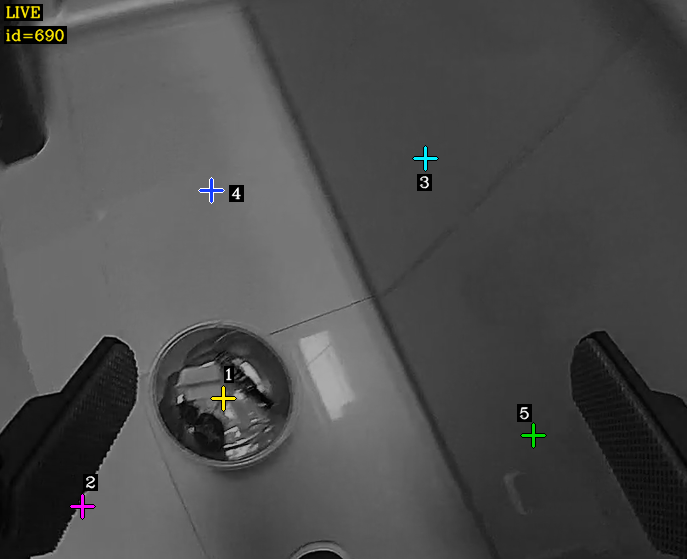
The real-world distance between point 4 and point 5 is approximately 737 millimetres.
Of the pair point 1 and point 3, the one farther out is point 1.
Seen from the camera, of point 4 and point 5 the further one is point 4.
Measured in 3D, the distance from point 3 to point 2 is 804 millimetres.
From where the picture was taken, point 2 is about 774 millimetres away.
